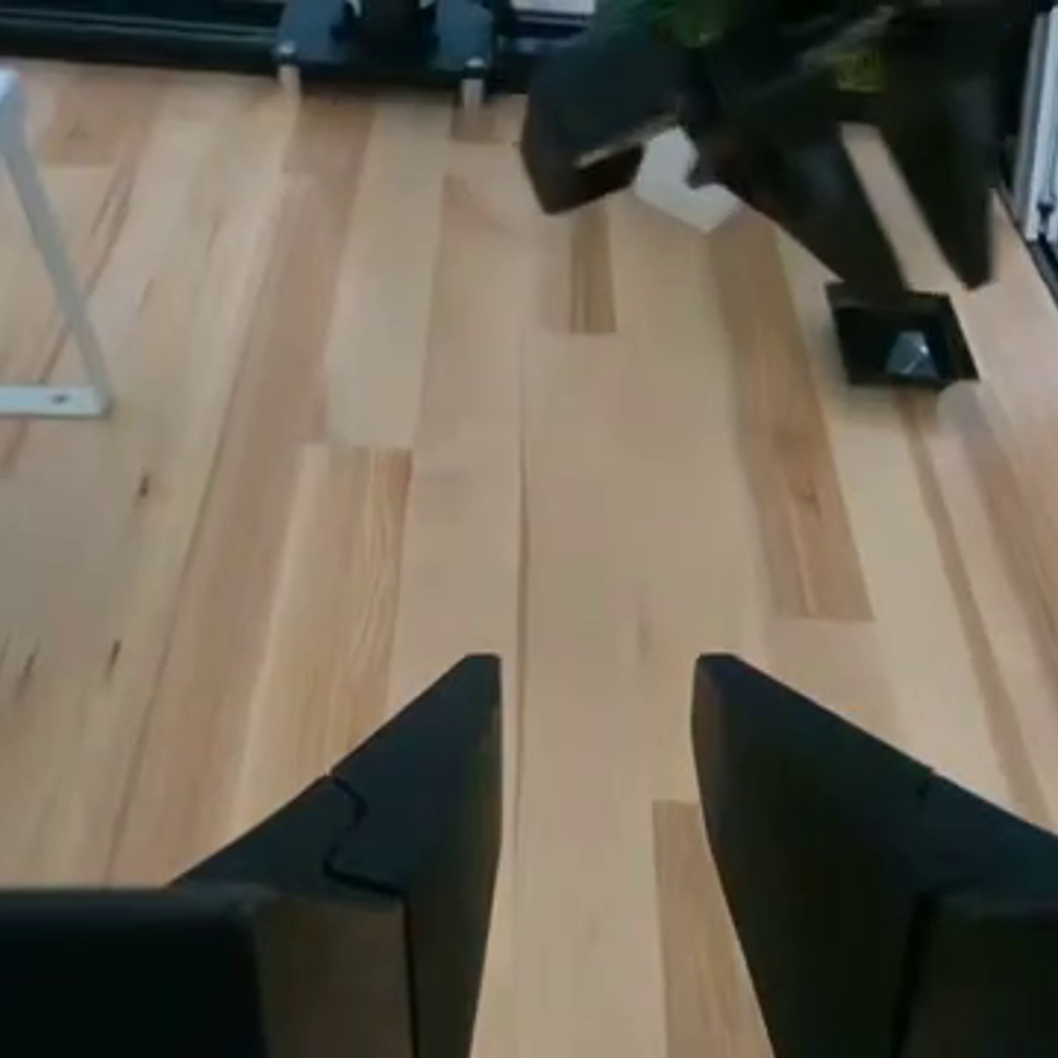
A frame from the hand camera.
Determine whether the square black mini plate @ (900, 336) is narrower than 2.6 cm.
no
distance camera the square black mini plate @ (900, 336)
Report lengths in cm.
44.6 cm
